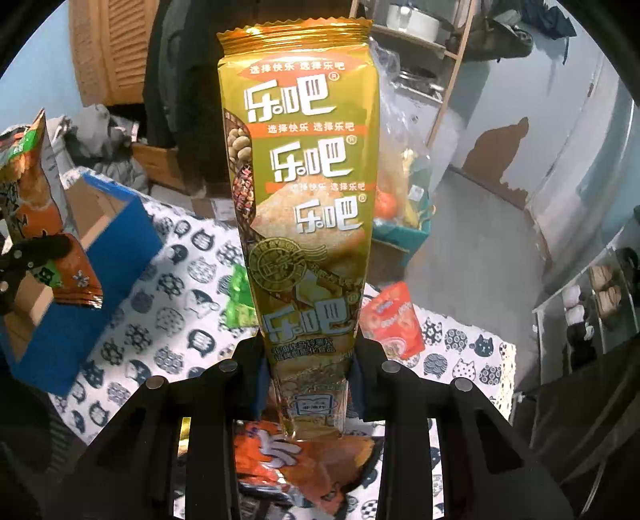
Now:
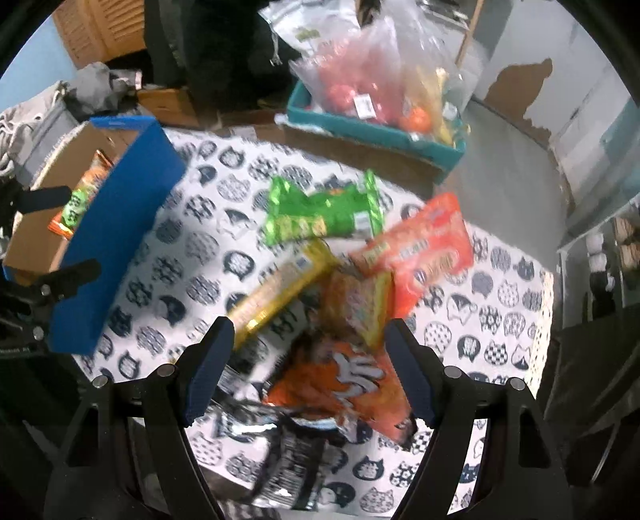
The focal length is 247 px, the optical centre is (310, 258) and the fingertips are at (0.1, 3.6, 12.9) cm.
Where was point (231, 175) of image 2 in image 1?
[201, 258]
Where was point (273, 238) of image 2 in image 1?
[233, 322]
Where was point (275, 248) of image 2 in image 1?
[234, 331]
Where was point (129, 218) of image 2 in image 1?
[108, 283]
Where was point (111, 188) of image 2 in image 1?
[95, 253]
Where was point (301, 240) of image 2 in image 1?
[257, 326]
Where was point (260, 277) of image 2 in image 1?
[219, 355]
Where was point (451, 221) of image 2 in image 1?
[399, 312]
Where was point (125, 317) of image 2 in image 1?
[99, 370]
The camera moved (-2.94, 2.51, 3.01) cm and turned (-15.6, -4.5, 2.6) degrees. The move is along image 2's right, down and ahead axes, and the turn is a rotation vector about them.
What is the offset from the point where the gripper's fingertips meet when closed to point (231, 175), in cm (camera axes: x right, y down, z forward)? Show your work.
Same point in image 1: (201, 258)
Lens distortion: too large to triangulate
Estimated depth ≈ 30.9 cm
Right of the camera ≈ -10.6 cm
Down from the camera ≈ -11.2 cm
From the fingertips = (right, down, depth) − fingertips = (-10.6, -11.2, 30.9) − (0.1, 3.6, 12.9) = (-10.7, -14.8, 18.0) cm
Would closing now pinch that exact spot? no
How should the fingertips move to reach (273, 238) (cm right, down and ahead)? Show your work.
Same point in image 1: (233, 322)
Lens distortion: too large to triangulate
Estimated depth ≈ 28.7 cm
Right of the camera = (x − centre x) × depth / focal length = (273 − 310) × 28.7 / 247 = -4.3 cm
Down from the camera = (y − centre y) × depth / focal length = (238 − 258) × 28.7 / 247 = -2.3 cm
From the fingertips = (right, down, depth) − fingertips = (-4.3, -2.3, 28.7) − (0.1, 3.6, 12.9) = (-4.4, -5.9, 15.8) cm
Would closing now pinch that exact spot? no
